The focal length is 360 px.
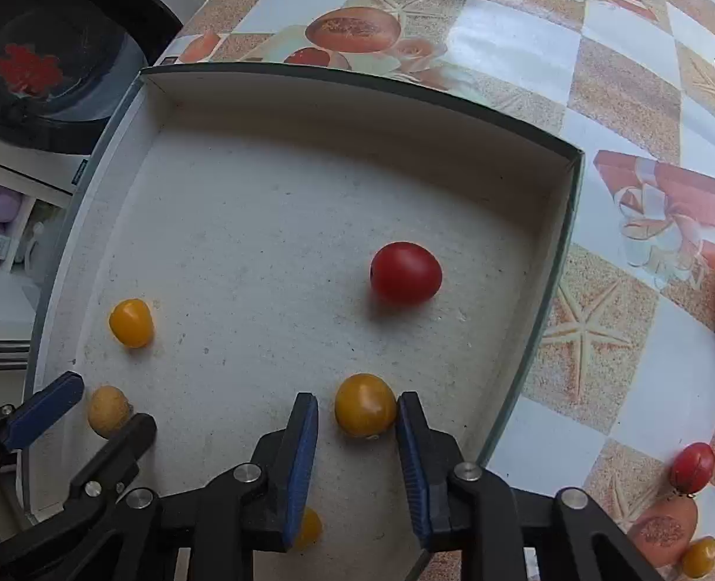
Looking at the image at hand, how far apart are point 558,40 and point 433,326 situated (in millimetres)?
170

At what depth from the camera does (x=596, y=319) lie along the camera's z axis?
0.120 m

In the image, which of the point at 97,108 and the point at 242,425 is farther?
the point at 97,108

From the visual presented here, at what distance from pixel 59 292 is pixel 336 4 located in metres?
0.229

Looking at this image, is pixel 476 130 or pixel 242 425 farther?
pixel 242 425

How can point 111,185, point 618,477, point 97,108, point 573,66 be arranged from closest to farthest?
point 618,477, point 573,66, point 111,185, point 97,108

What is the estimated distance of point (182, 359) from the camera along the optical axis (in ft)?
0.486

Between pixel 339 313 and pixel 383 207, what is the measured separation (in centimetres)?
4.5

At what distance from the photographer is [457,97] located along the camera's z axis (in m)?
0.108

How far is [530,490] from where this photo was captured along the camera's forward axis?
0.380 feet

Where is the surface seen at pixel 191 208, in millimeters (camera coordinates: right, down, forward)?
(-80, -41, 159)

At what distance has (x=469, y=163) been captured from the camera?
0.433 ft

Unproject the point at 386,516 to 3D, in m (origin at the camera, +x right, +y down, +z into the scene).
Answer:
(0.012, 0.089, 0.122)

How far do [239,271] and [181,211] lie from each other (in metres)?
0.049

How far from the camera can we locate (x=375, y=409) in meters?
0.108

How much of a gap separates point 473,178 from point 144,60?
23.64 inches

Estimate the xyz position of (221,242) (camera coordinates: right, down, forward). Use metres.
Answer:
(-0.061, -0.022, 0.152)

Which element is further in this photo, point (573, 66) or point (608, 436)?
point (573, 66)

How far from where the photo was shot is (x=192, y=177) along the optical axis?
0.533ft

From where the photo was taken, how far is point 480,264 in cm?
13.0

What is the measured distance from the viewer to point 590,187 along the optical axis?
12.7cm

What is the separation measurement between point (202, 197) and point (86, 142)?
2.330 ft

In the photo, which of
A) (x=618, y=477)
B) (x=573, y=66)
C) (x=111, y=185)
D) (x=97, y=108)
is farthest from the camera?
(x=97, y=108)
